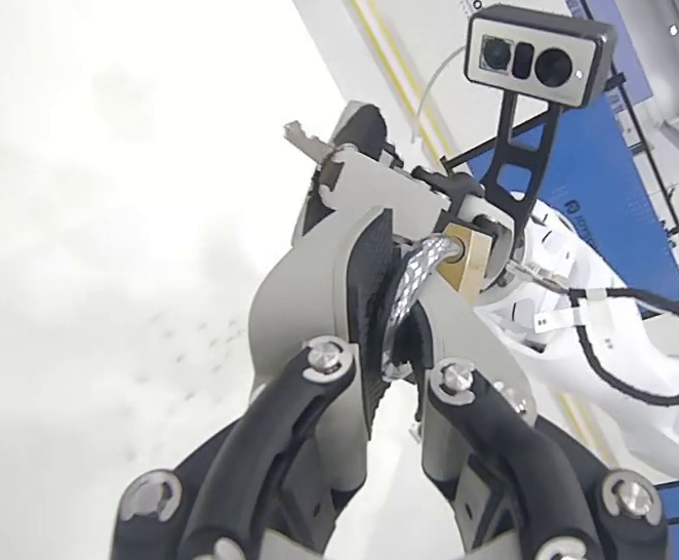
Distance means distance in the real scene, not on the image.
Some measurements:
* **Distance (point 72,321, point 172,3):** 32 centimeters
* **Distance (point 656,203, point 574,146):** 71 centimeters
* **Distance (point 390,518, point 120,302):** 33 centimeters
